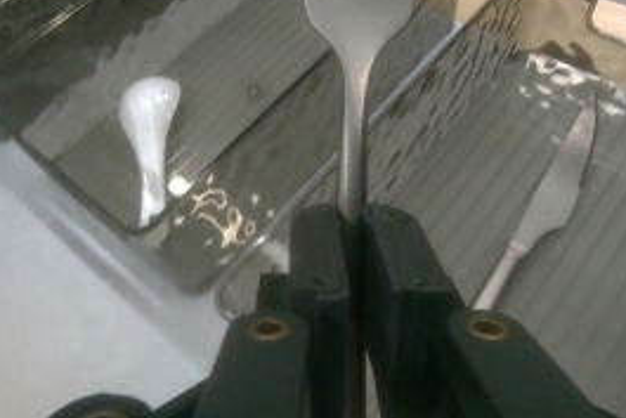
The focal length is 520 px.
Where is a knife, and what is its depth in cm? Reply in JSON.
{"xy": [556, 194], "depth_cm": 27.6}
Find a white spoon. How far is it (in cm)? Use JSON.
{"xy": [150, 100], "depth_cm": 32.8}
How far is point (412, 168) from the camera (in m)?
0.290
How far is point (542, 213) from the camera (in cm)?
27.1
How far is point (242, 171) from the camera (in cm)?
24.1
